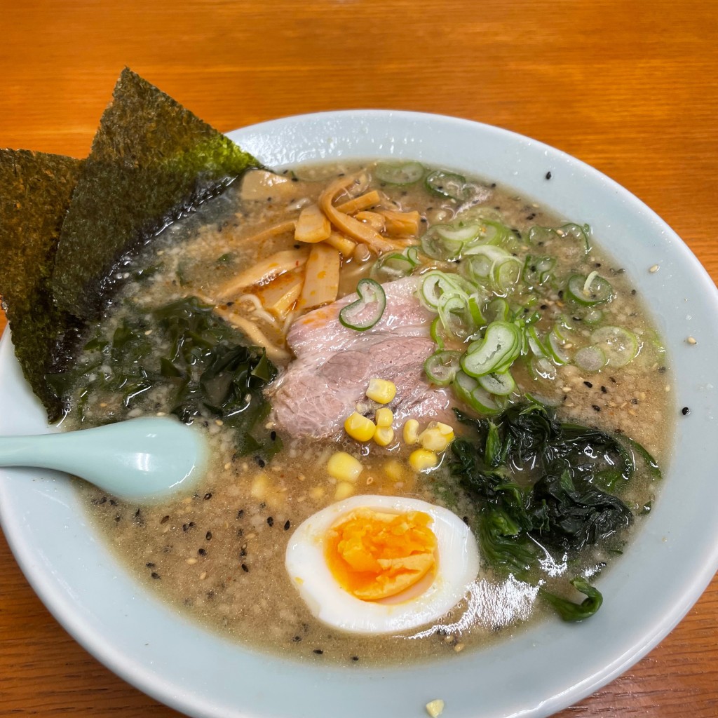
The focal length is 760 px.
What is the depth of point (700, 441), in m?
0.219
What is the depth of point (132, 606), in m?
0.200
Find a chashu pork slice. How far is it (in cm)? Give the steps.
Position in the image: (356, 363)
Edge pixels: (271, 400), (429, 337)
Size in pixels = sqrt((429 - 271)^2 + (400 - 337)^2) = 170 px
Real size: about 5.4 cm
Distance from the camera = focal length * real size / size in pixels = 760 * 5.4 / 170 = 24.1 cm
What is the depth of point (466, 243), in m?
0.281
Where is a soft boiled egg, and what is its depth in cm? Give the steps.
Position in the image: (381, 563)
Edge pixels: (287, 567), (477, 559)
Size in pixels = sqrt((477 - 287)^2 + (567 - 559)^2) = 190 px
Real size: about 5.1 cm
Distance from the camera = focal length * real size / size in pixels = 760 * 5.1 / 190 = 20.4 cm
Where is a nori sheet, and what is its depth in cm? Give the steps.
Position in the image: (137, 186)
Edge pixels: (59, 303), (188, 111)
Size in pixels = sqrt((188 - 59)^2 + (303 - 111)^2) = 231 px
Real size: about 8.3 cm
Distance from the camera = focal length * real size / size in pixels = 760 * 8.3 / 231 = 27.3 cm
